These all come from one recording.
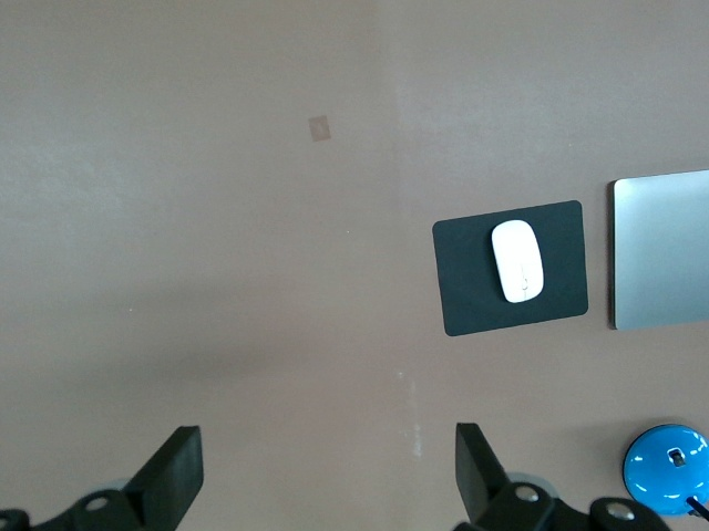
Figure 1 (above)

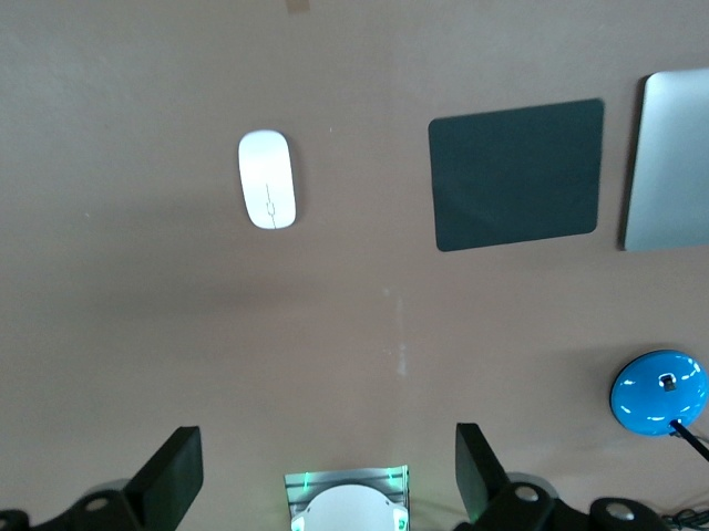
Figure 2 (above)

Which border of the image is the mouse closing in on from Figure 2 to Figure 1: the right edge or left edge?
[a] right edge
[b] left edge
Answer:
a
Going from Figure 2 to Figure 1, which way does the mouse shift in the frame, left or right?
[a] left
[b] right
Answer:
b
